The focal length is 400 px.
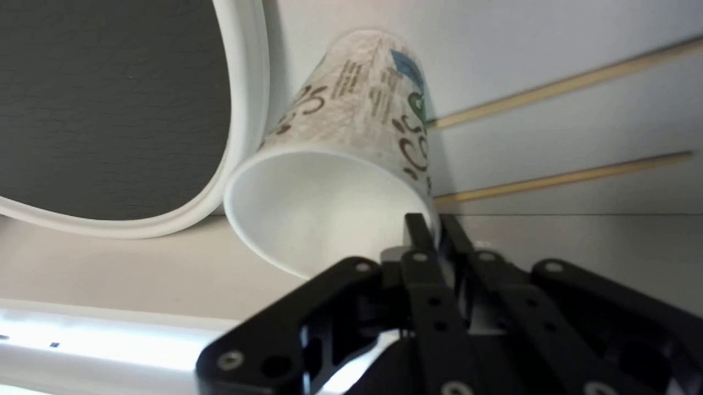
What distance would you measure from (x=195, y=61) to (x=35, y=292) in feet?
0.951

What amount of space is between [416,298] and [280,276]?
228 mm

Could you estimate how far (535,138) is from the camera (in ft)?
0.803

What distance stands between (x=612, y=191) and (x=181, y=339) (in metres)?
0.340

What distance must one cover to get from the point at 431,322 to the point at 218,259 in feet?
0.930

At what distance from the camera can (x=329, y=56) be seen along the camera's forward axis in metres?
0.205

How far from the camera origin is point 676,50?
194mm

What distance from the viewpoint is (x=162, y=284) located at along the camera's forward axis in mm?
335

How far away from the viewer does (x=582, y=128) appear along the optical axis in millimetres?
233

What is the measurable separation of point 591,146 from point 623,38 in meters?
0.066

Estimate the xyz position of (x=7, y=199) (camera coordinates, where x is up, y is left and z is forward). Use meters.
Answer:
(-0.001, 0.334, 0.388)

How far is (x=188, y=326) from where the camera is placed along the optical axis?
308 mm

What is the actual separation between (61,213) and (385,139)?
1.229ft

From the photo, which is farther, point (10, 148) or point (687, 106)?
point (10, 148)

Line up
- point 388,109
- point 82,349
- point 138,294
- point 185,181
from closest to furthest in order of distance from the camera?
point 388,109 → point 185,181 → point 138,294 → point 82,349

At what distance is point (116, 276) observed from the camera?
1.156ft

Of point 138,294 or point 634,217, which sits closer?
point 634,217

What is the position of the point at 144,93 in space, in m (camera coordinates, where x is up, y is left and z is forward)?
(0.067, 0.134, 0.257)

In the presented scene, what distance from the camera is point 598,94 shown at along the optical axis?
217mm

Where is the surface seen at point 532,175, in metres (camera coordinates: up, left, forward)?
(0.015, -0.117, 0.265)

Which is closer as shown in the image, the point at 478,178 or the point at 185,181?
the point at 478,178

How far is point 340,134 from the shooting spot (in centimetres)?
14.3

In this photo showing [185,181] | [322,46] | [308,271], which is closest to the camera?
[308,271]
